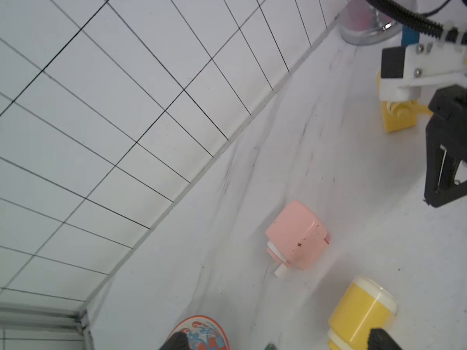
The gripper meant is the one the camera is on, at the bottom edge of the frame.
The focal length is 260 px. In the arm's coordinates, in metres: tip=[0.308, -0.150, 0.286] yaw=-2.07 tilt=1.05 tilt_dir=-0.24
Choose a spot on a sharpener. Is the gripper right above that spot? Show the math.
Sharpener: at (360, 320)
Spot straight below the gripper: (349, 347)
Gap right in the picture ≈ 0.014 m
Gap up in the picture ≈ 0.022 m
Picture right, in the arm's axes = (cos(yaw), sin(yaw)) = (cos(-2.07), sin(-2.07)) = (-0.479, -0.878)
Picture up, in the arm's axes = (-sin(yaw), cos(yaw)) = (0.878, -0.479)
Move = gap right × picture right + gap up × picture up = 0.014 × (-0.479, -0.878) + 0.022 × (0.878, -0.479) = (0.013, -0.023) m
Target = tip + move = (0.308, -0.150) + (0.013, -0.023) = (0.321, -0.173) m
Distance to move = √(0.013² + (-0.023)²) = 0.026 m
Lined up (within 0.02 m)? 0.026 ≥ 0.02, so no
